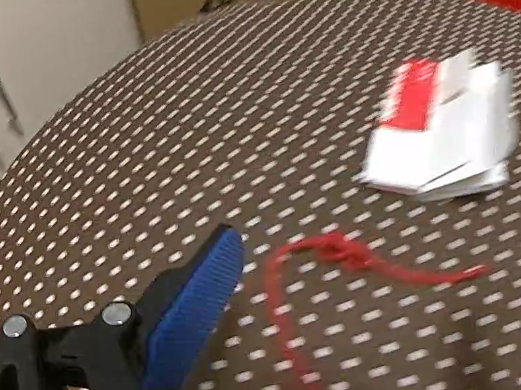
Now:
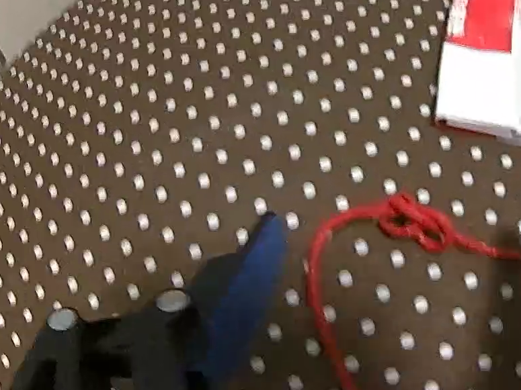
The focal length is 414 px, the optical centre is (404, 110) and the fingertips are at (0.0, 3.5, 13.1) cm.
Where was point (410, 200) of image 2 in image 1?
[341, 238]
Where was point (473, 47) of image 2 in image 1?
[398, 128]
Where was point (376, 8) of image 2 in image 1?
[332, 94]
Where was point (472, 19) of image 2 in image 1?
[401, 106]
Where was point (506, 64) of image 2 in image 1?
[422, 139]
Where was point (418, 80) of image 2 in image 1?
[357, 151]
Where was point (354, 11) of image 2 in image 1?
[313, 98]
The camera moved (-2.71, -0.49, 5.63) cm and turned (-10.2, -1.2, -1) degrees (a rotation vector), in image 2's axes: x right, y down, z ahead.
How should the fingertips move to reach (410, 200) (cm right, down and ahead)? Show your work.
Match in image 1: (341, 238)
Lens distortion: small
Without the rotation = (341, 238) rotated by (10.2, 1.2, 1) degrees = (351, 159)
Parallax in x = 351 − 410 = -59 px
Pixels from centre = 351 − 404 = -53 px
Depth = (focal length × move right − pixels from centre × move ahead) ÷ parallax = (414 × (-2.71) − (-53) × 5.63) ÷ (-59) = (-1121.94 − (-298.39)) ÷ (-59) = -823.55 ÷ (-59) = 14.0 cm
Right of the camera = (x − centre x) × depth ÷ focal length = (410 − 404) × 14.0 ÷ 414 = 0.2 cm
Down from the camera = (y − centre y) × depth ÷ focal length = (200 − 110) × 14.0 ÷ 414 = 3.0 cm
From the fingertips = (right, down, depth) − fingertips = (0.2, 3.0, 14.0) − (0.0, 3.5, 13.1) = (0.2, -0.5, 0.9) cm
Would the fingertips close on that exact spot? maybe
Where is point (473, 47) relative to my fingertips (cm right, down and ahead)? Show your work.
Match in image 1: (398, 128)
Lens distortion: small
Without the rotation = (398, 128) rotated by (10.2, 1.2, 1) degrees = (407, 54)
Parallax in x = 407 − 473 = -66 px
Pixels from centre = 407 − 404 = 3 px
Depth = (focal length × move right − pixels from centre × move ahead) ÷ parallax = (414 × (-2.71) − 3 × 5.63) ÷ (-66) = (-1121.94 − 16.89) ÷ (-66) = -1138.83 ÷ (-66) = 17.3 cm
Right of the camera = (x − centre x) × depth ÷ focal length = (473 − 404) × 17.3 ÷ 414 = 2.9 cm
Down from the camera = (y − centre y) × depth ÷ focal length = (47 − 110) × 17.3 ÷ 414 = -2.6 cm
From the fingertips = (right, down, depth) − fingertips = (2.9, -2.6, 17.3) − (0.0, 3.5, 13.1) = (2.9, -6.1, 4.2) cm
Would the fingertips close on that exact spot? no
